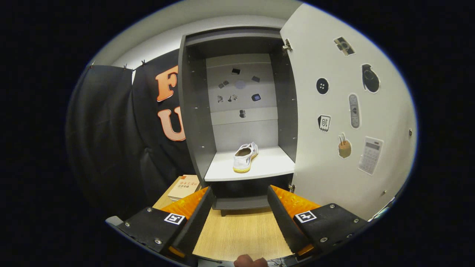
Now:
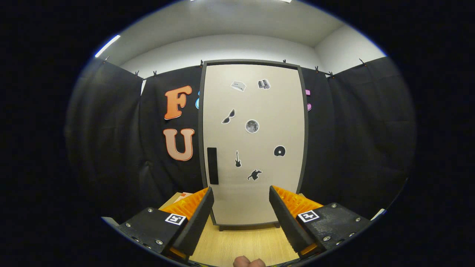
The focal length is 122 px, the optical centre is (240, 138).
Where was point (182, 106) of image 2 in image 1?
[173, 85]
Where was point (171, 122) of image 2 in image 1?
[164, 103]
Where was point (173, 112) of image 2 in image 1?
[165, 92]
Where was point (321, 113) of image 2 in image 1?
hidden
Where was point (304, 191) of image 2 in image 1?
hidden
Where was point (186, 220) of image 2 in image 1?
on the gripper
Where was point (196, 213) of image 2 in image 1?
on the gripper
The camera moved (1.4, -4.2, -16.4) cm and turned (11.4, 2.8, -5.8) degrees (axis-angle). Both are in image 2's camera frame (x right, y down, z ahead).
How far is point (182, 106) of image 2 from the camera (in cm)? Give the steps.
In image 1: (173, 85)
Lens distortion: too large to triangulate
Estimated depth ≈ 87.1 cm
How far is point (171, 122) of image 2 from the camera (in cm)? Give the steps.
In image 1: (164, 103)
Lens distortion: too large to triangulate
Estimated depth ≈ 88.3 cm
